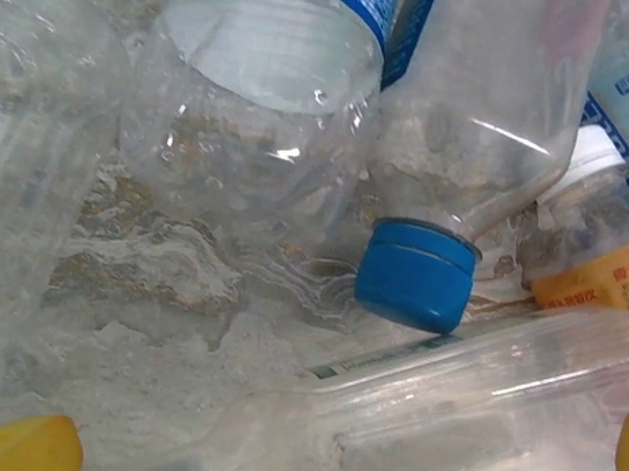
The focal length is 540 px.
In this picture, the blue cap seen at (x=415, y=275) is positioned, with respect to the white cap seen at (x=595, y=154), to the left.
the on-screen vertical direction for getting the white cap seen at (x=595, y=154) to the blue cap seen at (x=415, y=275) is down
